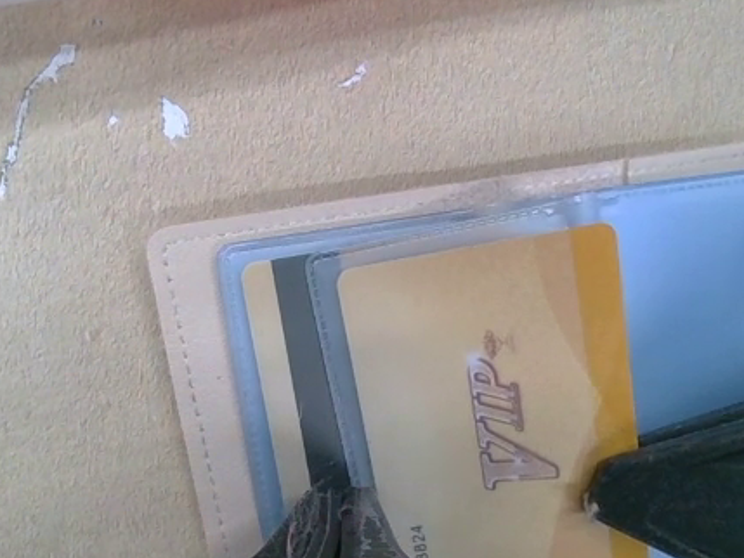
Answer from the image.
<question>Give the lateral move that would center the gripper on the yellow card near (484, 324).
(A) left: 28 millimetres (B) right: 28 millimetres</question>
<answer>B</answer>
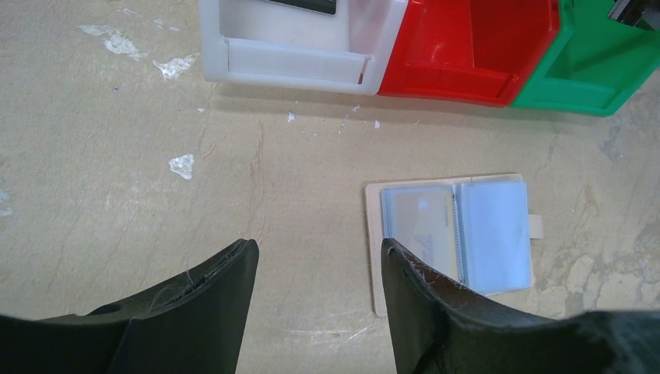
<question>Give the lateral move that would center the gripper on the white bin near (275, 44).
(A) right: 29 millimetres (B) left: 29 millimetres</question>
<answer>B</answer>
